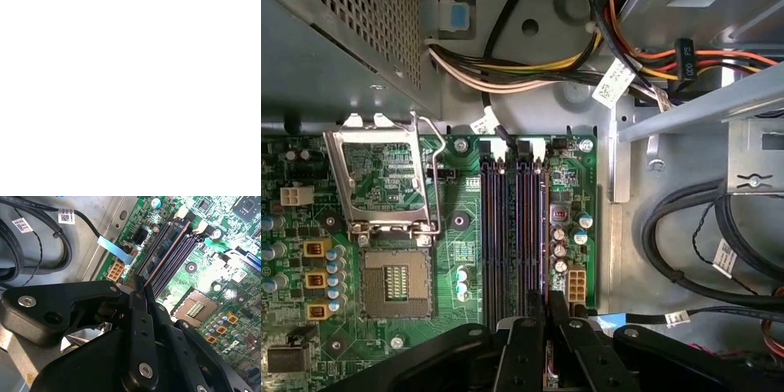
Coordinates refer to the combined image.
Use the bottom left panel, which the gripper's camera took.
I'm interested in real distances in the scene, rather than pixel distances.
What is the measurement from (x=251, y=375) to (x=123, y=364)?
23.9cm

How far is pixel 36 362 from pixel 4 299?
0.027 m

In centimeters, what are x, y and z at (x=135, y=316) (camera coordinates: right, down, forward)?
(0.3, 1.2, 9.3)

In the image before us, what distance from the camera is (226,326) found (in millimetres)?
214

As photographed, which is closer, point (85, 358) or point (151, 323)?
point (85, 358)

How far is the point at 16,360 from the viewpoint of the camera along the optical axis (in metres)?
0.066

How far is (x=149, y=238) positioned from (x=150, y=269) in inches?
1.20

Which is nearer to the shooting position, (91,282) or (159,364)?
(159,364)

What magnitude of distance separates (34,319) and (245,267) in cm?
19.7

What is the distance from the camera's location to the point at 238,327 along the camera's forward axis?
217 millimetres

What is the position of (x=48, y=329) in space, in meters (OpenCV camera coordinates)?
(-0.030, 0.013, 0.064)

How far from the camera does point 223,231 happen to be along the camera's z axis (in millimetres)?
162

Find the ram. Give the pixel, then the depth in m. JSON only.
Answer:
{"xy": [167, 243], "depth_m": 0.162}

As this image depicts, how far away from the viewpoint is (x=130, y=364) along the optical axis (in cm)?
6.2

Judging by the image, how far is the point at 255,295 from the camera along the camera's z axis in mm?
195

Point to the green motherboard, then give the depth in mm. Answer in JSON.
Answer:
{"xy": [221, 252], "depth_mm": 171}

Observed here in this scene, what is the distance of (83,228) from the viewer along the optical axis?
0.174 meters

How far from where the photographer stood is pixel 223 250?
0.170m

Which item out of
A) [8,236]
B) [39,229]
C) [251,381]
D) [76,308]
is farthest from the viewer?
[251,381]
